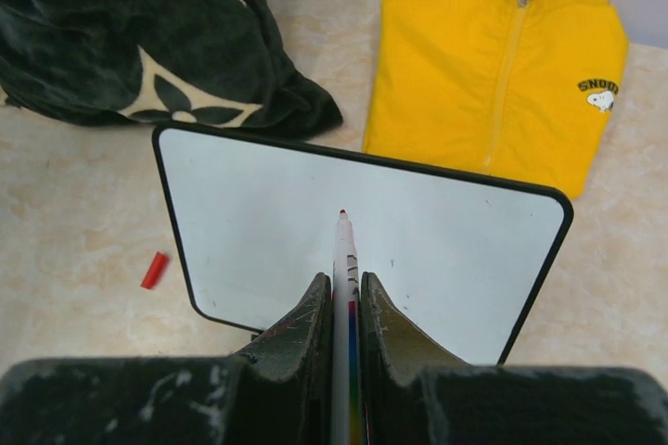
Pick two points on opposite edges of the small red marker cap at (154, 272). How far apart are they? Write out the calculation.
Actual size: about 4.2 cm
Opposite edges: (146, 289), (164, 254)
Size in pixels = sqrt((164 - 146)^2 + (289 - 254)^2) = 39 px
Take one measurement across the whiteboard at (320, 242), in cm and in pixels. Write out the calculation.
Actual size: about 29.6 cm
Opposite edges: (172, 220), (543, 277)
Size in pixels = sqrt((543 - 172)^2 + (277 - 220)^2) = 375 px
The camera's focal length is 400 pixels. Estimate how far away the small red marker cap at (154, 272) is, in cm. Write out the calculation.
Distance = focal length * actual size / size in pixels = 400 * 4.2 / 39 = 43.1 cm
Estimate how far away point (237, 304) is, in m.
0.380
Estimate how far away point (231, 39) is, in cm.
43.6
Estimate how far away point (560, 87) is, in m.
0.463
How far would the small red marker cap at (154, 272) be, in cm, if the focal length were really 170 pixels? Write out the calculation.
Distance = focal length * actual size / size in pixels = 170 * 4.2 / 39 = 18.3 cm
